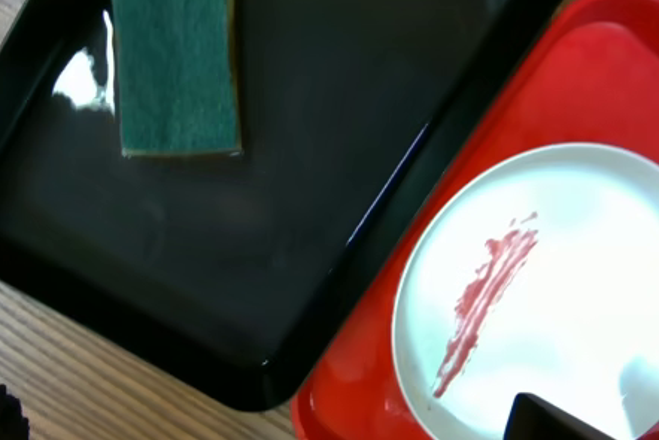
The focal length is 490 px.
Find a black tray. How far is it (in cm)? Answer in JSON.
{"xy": [210, 257], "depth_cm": 25.3}
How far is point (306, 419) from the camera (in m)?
0.271
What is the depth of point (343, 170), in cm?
25.2
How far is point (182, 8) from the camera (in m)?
0.206
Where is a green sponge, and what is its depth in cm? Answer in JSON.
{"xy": [170, 12], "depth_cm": 20.6}
